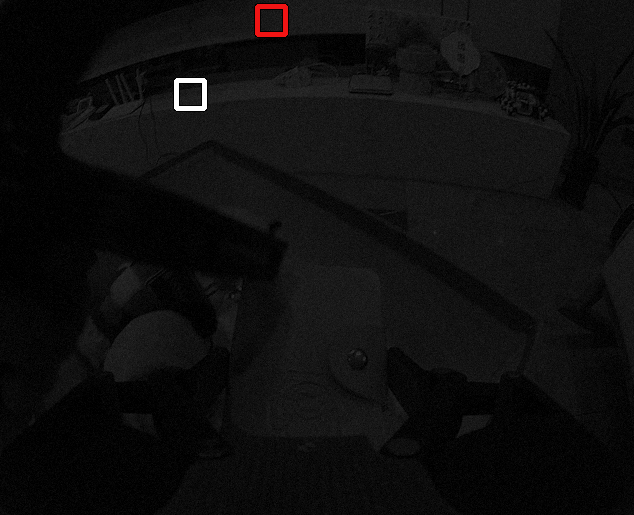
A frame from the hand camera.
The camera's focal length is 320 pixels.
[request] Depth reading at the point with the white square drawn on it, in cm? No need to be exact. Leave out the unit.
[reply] 113
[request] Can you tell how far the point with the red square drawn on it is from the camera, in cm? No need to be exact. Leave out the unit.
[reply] 99
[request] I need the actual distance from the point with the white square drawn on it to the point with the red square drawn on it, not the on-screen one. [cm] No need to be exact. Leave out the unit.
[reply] 44
